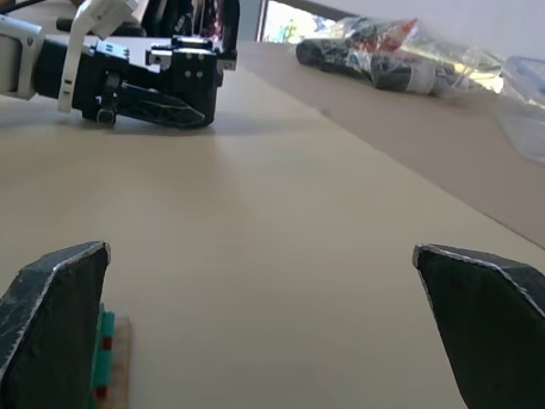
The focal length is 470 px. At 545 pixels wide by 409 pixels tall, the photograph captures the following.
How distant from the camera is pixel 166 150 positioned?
0.368m

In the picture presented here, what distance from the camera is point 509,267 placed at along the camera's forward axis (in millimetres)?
79

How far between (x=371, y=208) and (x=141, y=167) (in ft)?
0.548

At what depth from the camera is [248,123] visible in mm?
455

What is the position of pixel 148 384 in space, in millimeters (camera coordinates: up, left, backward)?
(-67, 46, -171)

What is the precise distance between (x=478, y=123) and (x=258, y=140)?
318 mm

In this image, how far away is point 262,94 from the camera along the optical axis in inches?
21.79

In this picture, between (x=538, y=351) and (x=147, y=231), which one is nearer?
(x=538, y=351)

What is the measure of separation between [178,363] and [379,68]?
0.583 metres

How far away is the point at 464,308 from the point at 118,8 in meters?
0.349

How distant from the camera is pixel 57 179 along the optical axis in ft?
0.975

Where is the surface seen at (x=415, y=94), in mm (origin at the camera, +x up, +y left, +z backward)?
(152, -198, -667)

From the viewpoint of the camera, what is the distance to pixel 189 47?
40.1 cm

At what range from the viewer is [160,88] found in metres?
0.394

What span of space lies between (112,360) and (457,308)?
132 mm

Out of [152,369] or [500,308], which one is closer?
[500,308]

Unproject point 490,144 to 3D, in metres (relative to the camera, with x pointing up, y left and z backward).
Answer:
(0.064, -0.234, -0.520)

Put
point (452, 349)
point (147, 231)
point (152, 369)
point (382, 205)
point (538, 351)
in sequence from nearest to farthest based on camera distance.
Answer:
point (538, 351) < point (452, 349) < point (152, 369) < point (147, 231) < point (382, 205)

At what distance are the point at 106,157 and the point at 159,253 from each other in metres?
0.129

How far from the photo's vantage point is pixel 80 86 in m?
0.370

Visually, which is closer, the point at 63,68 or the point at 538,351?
the point at 538,351

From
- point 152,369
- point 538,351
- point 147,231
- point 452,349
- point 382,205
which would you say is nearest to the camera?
point 538,351

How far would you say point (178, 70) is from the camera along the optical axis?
39.0 cm
